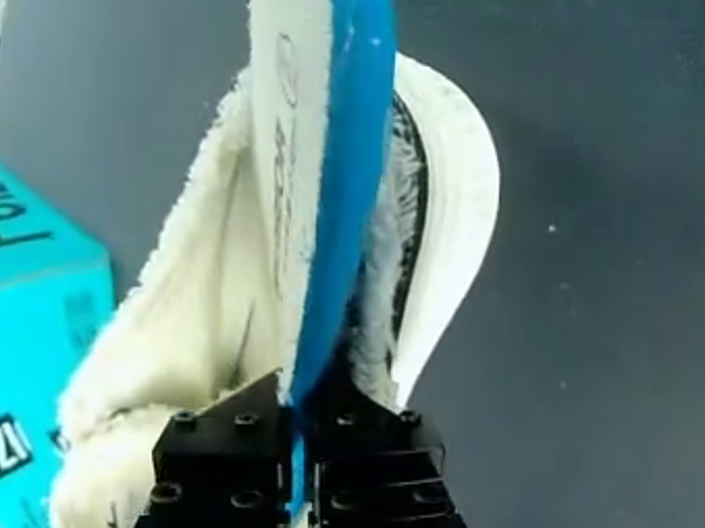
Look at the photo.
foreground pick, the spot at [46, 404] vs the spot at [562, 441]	the spot at [562, 441]
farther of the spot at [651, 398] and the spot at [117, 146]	the spot at [117, 146]
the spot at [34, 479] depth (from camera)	253 mm
